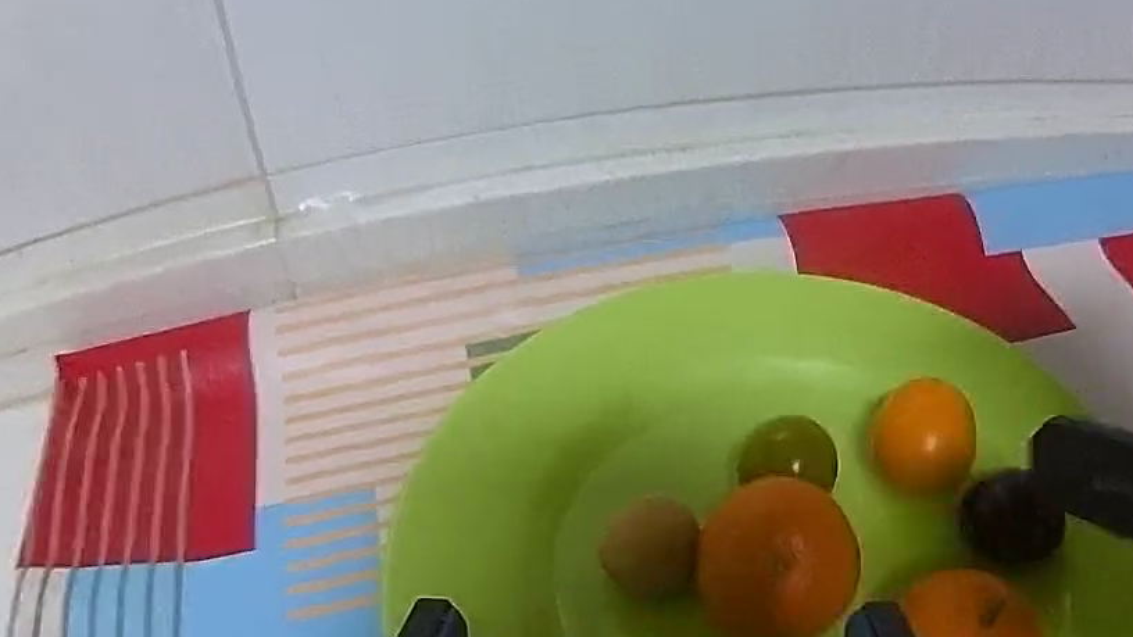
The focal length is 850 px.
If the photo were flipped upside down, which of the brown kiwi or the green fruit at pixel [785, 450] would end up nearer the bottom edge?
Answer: The green fruit.
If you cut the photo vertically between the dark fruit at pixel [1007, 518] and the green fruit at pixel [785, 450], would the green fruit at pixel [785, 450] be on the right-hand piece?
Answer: No.
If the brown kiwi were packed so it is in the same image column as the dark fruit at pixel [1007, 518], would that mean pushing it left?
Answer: No.
